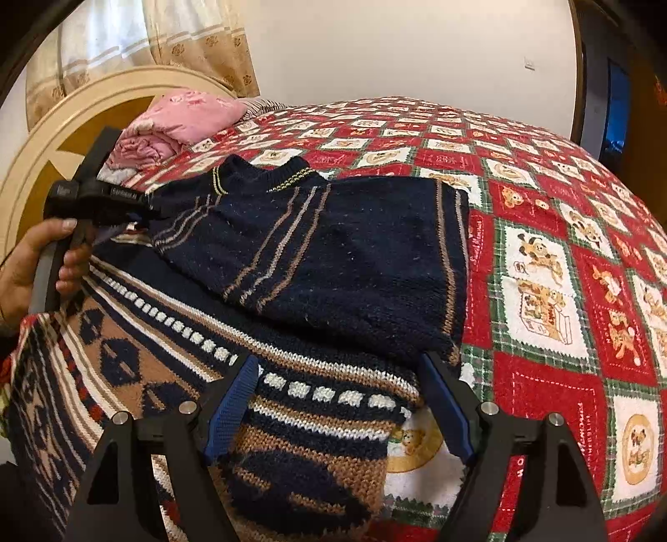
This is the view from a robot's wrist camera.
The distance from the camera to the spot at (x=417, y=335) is 109 millimetres.
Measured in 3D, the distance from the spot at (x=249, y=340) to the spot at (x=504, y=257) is 197 millimetres.
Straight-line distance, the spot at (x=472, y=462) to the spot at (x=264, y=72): 2127 millimetres.
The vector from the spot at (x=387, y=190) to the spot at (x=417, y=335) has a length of 147 millimetres.
